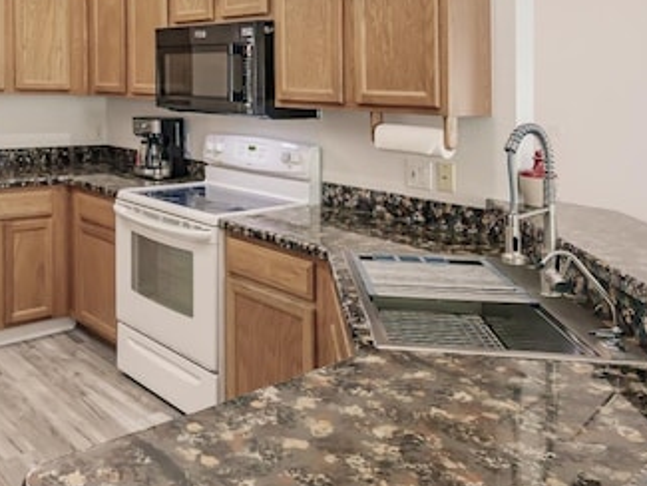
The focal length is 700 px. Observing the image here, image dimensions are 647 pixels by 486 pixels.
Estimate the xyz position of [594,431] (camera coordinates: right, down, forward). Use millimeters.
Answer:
(405, 279, 1105)

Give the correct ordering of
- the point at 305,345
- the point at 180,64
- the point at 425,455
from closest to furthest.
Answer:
the point at 425,455
the point at 305,345
the point at 180,64

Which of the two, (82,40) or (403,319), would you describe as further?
(82,40)

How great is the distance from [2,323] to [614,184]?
15.0 ft

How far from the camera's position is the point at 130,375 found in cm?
349

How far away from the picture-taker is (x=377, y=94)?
2659 mm

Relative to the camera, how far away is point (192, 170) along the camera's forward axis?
4142mm

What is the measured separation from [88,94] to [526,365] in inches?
149

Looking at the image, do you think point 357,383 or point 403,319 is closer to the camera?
point 357,383

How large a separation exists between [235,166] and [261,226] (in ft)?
2.94

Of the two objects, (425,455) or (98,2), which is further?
(98,2)

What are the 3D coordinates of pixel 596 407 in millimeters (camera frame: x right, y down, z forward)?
(441, 263, 1191)

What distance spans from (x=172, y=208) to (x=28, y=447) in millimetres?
1122

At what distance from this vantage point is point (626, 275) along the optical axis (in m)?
1.64

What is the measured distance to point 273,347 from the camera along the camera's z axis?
2.69 metres

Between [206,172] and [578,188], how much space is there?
337 cm

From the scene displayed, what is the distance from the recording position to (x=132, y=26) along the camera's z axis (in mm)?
3959

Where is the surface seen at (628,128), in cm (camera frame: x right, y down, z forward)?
(239, -91, 557)

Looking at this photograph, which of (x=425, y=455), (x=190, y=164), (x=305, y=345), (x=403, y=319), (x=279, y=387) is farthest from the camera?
(x=190, y=164)

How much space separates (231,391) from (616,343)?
1.76m

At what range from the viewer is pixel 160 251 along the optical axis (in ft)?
10.5

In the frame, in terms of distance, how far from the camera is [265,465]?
97cm

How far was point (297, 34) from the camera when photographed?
291 centimetres
